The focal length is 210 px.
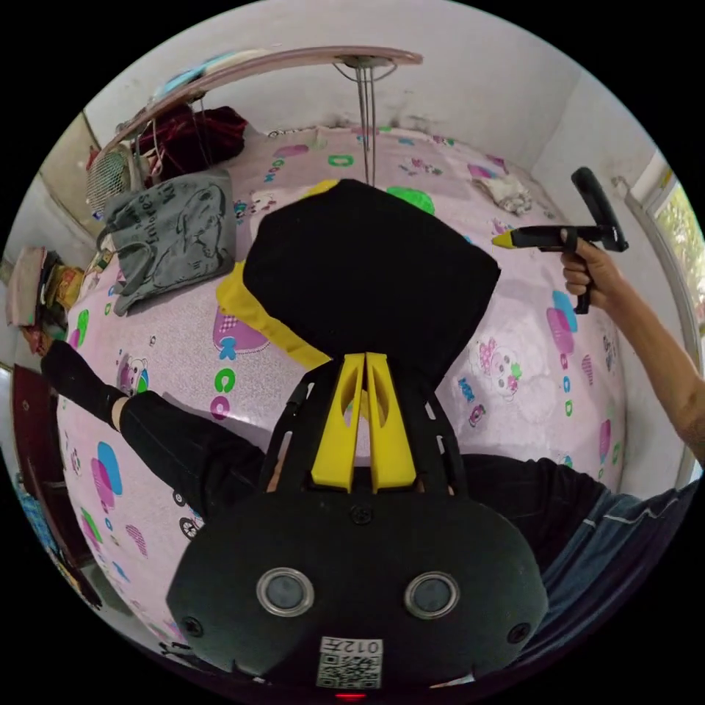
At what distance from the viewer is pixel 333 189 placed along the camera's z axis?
27.3 centimetres

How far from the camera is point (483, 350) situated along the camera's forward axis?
1.355ft

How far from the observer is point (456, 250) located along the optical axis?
0.26 meters

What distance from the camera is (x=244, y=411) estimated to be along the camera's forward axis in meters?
0.35

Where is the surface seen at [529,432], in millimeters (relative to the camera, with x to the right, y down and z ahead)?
(428, 186, 380)

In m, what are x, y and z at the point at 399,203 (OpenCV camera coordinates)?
(0.067, -0.240, 0.269)

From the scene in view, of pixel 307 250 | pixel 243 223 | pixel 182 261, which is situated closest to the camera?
pixel 307 250

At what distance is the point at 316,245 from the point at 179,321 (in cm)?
39.1

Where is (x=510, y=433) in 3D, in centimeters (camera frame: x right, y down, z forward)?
(35.6, 17.7, 37.7)

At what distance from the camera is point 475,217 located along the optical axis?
20.33 inches

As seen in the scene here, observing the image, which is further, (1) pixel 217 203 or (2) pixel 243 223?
(2) pixel 243 223

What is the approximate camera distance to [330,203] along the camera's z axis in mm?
267

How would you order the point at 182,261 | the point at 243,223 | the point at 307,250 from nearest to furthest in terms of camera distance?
the point at 307,250, the point at 182,261, the point at 243,223

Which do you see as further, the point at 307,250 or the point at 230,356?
the point at 230,356

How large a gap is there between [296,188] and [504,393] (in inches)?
31.48

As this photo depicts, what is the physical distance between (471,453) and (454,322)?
11.54 inches

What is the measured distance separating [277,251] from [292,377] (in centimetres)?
22.1

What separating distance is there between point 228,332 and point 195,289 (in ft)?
0.55

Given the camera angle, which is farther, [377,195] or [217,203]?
[217,203]

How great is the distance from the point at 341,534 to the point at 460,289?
28.7cm

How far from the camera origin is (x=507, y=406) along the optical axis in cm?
39.0

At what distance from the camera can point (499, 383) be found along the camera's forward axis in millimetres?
399

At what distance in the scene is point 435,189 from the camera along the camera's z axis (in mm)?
534
